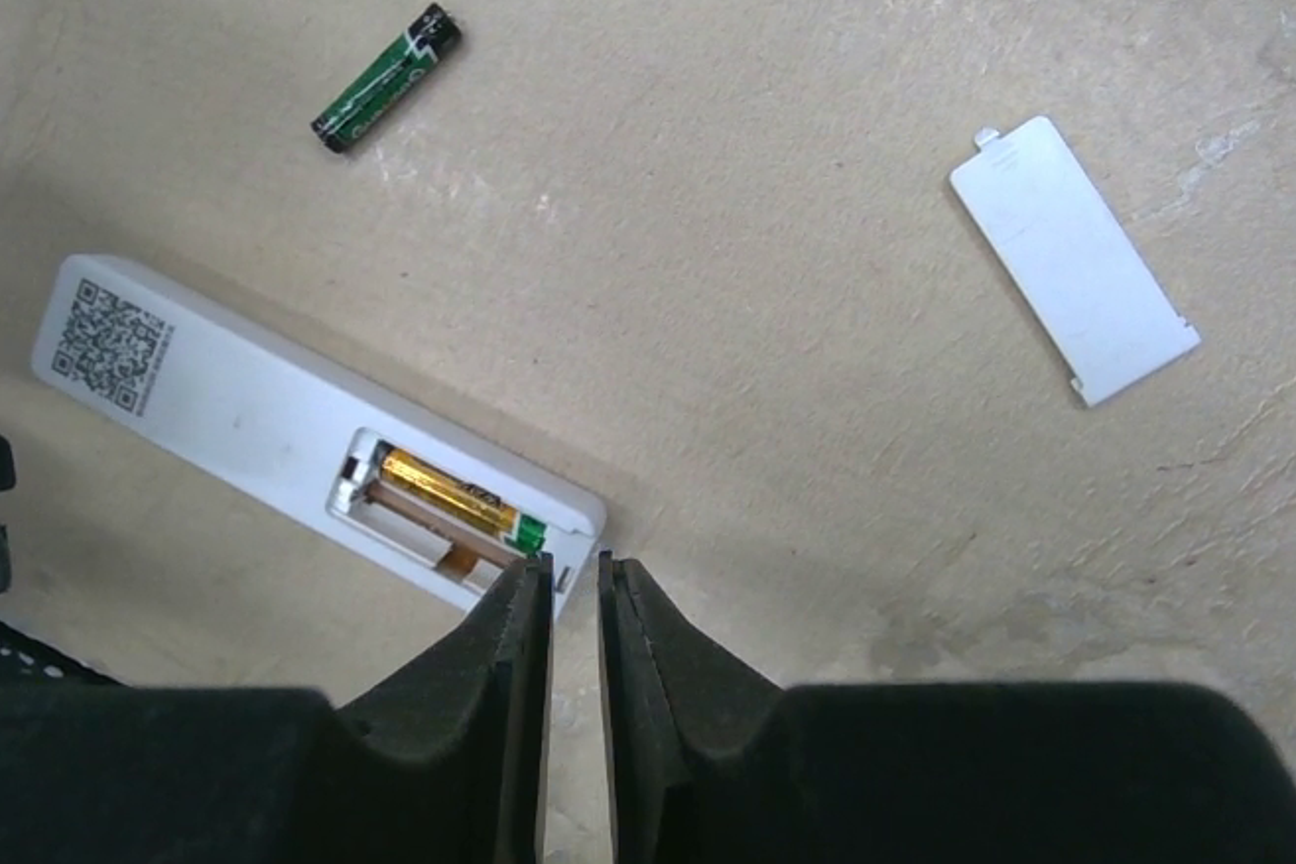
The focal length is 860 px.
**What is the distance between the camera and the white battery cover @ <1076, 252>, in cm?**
18.7 cm

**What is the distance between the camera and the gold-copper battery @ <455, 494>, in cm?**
20.1 cm

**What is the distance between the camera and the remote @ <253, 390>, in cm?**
20.5 cm

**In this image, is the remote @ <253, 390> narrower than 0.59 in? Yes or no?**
no

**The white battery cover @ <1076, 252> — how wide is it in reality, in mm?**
25 mm

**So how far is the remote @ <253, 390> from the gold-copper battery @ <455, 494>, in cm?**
5.5 cm

